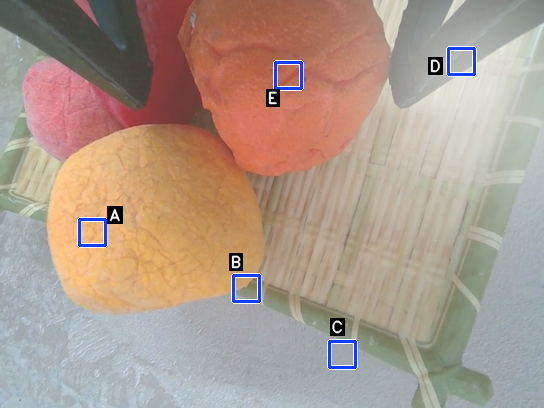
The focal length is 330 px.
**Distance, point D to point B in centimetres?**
10.5

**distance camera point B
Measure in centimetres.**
13.5

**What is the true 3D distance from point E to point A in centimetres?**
6.1

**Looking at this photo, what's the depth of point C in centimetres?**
13.7

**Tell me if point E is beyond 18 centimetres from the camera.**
nope

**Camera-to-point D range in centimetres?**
6.7

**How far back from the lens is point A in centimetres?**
8.3

